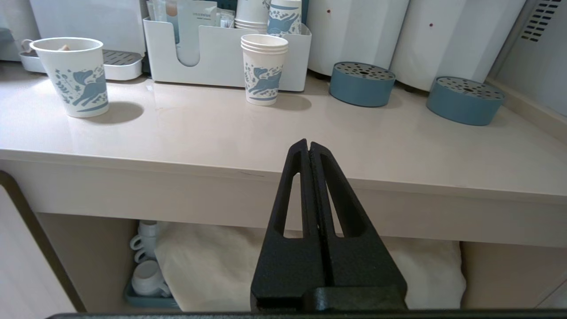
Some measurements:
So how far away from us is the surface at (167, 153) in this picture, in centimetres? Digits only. 34.4
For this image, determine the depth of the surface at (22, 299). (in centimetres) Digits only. 47.4
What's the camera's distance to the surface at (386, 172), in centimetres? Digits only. 36.0
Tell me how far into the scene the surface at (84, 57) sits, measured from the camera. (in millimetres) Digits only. 352
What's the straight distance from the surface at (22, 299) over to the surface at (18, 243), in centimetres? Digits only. 15.2
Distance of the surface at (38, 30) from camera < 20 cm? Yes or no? No
